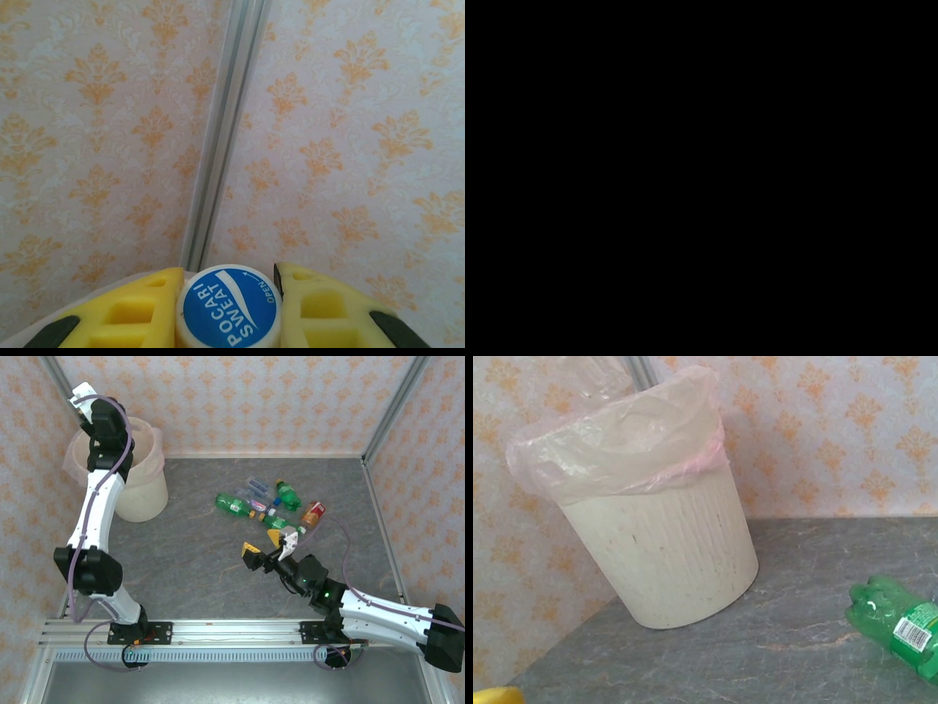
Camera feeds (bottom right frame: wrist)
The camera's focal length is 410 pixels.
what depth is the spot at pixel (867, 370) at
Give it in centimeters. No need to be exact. around 59 cm
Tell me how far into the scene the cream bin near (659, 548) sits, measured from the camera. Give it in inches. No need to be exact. around 20 in
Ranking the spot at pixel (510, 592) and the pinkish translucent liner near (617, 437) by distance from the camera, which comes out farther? the spot at pixel (510, 592)
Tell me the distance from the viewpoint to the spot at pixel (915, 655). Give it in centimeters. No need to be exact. around 33 cm
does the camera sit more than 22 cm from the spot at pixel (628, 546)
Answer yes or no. yes
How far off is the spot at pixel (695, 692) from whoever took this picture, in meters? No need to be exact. around 0.44 m
